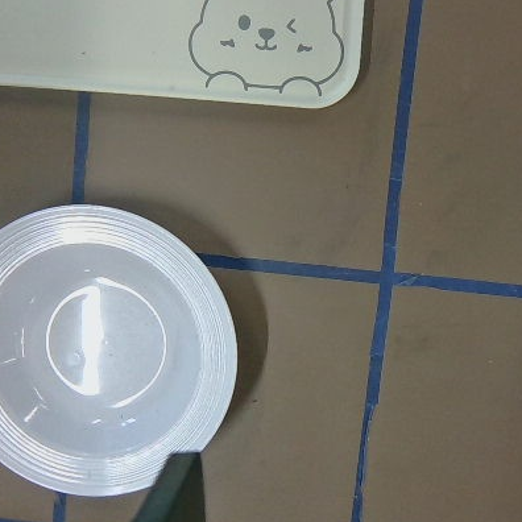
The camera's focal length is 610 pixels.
> How far should the end effector advance along its axis to be level with the empty white round plate at pixel (88, 346), in m?
0.32 m.
> Is the empty white round plate at pixel (88, 346) located on the left relative to the gripper in this image? Write 1 for yes and 0 for no.
1
